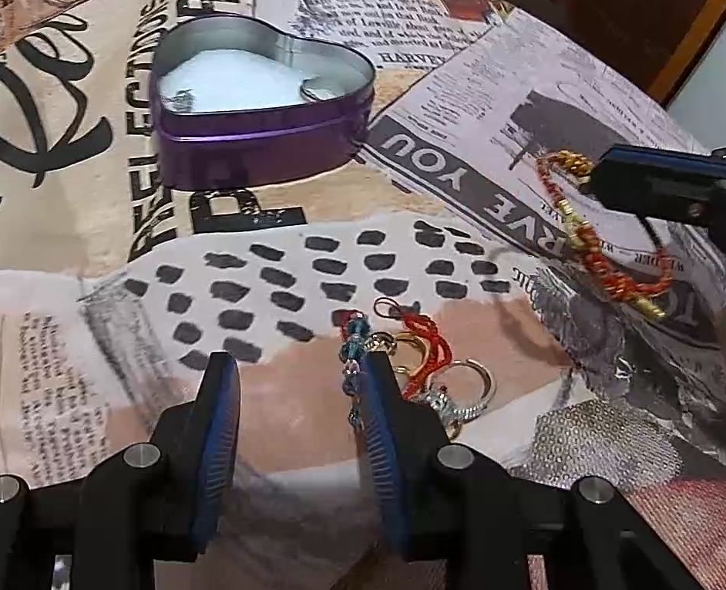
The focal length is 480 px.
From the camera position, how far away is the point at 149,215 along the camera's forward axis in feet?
0.558

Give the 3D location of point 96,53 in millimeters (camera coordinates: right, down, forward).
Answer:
(-162, -148, 231)

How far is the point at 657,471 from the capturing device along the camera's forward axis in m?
0.116

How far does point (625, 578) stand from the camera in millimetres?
58

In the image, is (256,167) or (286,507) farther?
(256,167)

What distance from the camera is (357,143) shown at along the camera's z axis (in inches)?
8.04

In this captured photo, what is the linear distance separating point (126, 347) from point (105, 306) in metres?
0.020

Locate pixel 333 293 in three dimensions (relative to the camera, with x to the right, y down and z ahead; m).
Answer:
(-0.010, -0.001, 0.158)

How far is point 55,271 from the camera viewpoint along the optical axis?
0.149 meters

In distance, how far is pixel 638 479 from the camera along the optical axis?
0.116 metres

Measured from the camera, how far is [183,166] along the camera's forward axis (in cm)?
16.0

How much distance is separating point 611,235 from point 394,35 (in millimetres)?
184

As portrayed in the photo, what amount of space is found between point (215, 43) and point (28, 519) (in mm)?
222

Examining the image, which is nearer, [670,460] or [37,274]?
[670,460]

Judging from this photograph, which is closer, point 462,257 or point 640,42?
point 462,257

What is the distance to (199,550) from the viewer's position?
0.069 meters

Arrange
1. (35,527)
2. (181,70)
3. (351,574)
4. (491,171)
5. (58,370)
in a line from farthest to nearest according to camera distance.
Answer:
1. (491,171)
2. (181,70)
3. (58,370)
4. (351,574)
5. (35,527)

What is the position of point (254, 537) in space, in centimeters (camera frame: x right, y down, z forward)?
(-2.5, 6.1, 10.5)

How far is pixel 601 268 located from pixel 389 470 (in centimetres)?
7.0

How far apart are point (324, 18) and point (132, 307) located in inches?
8.77

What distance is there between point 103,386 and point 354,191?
0.119 m

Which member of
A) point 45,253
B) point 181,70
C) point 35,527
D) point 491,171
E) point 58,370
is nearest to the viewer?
point 35,527

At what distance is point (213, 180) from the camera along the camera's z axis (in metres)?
0.169
